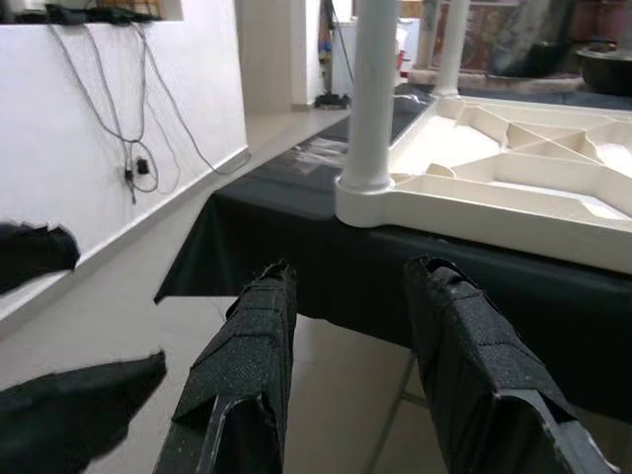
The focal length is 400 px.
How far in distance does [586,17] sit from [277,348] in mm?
1518

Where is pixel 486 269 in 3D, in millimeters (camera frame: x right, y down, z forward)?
(122, 27, 289)

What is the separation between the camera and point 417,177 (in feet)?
1.167

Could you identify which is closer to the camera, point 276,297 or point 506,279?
point 276,297

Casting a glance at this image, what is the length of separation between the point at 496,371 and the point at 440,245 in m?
0.261

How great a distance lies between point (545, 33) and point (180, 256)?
130.2 centimetres

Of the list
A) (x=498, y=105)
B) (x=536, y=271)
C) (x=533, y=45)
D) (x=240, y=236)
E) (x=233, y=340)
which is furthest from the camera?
(x=533, y=45)

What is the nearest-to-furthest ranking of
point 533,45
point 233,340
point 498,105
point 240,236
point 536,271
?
point 233,340, point 536,271, point 240,236, point 498,105, point 533,45

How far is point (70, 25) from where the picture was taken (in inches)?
51.14

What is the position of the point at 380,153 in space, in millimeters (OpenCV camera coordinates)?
(52, -64, 326)

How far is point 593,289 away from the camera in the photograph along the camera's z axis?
26.5cm

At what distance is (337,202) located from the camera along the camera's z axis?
1.126 feet

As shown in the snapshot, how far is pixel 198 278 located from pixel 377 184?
20.2 centimetres

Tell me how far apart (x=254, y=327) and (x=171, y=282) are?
0.354 metres

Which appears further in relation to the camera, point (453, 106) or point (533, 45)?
point (533, 45)

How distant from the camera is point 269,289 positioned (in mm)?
86

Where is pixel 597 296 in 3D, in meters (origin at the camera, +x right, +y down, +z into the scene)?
(0.183, 0.042, 0.261)

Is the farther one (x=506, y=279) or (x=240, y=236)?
(x=240, y=236)

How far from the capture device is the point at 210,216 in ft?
1.300

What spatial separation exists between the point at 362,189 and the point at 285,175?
0.157 metres

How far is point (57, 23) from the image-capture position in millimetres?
1275

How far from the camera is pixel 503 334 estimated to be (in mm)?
68

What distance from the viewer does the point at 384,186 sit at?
0.331m
